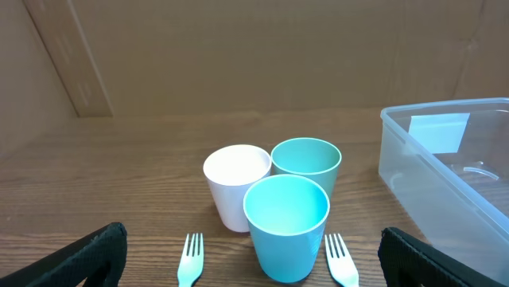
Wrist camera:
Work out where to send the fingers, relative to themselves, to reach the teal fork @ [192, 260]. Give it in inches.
left 3 inches, down 6 inches, forward 5 inches
